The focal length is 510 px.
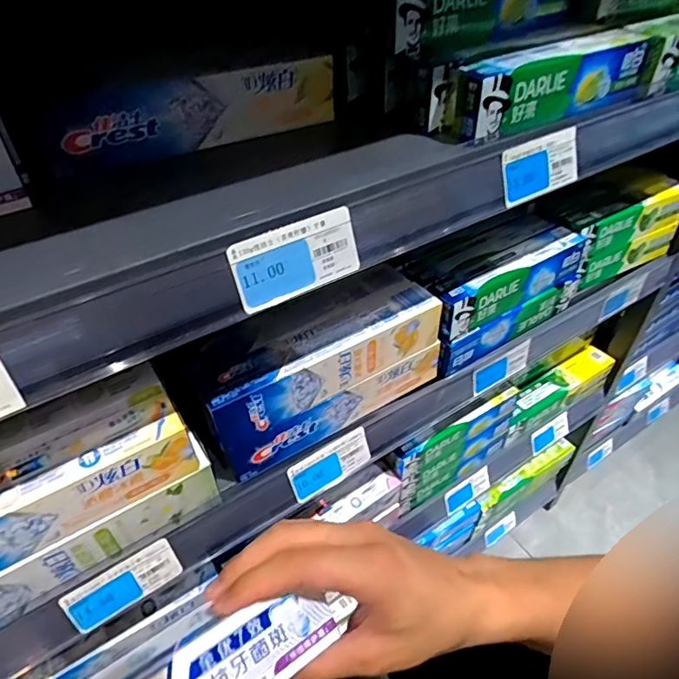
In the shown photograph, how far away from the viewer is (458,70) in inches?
13.88

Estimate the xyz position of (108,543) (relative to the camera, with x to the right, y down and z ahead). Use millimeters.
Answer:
(-162, 143, 359)

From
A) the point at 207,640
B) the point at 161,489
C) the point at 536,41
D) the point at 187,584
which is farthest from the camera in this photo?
the point at 187,584

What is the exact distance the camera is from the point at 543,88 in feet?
1.21

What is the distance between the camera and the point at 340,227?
310mm

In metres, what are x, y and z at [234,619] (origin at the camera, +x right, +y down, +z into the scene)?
(-0.055, 0.148, 0.271)

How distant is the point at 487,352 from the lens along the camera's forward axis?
527 mm

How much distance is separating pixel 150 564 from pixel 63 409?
14.1 centimetres

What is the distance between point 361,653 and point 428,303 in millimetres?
265

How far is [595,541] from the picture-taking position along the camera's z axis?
112.1 cm

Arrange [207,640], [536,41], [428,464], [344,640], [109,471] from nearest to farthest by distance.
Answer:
[207,640] → [344,640] → [109,471] → [536,41] → [428,464]

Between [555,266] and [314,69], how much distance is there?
0.31 metres

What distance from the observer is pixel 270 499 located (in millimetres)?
448

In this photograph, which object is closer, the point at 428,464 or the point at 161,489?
the point at 161,489

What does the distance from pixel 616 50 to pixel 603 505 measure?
1030 mm

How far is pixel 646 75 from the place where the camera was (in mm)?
428

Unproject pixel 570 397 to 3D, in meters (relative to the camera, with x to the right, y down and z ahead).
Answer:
(0.351, 0.088, 0.775)

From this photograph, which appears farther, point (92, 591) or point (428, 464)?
point (428, 464)

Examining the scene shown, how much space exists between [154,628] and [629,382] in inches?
33.95

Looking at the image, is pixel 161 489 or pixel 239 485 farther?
pixel 239 485

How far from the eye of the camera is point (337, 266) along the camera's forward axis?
1.038ft

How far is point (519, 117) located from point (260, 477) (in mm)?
346

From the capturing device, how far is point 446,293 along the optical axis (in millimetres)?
462
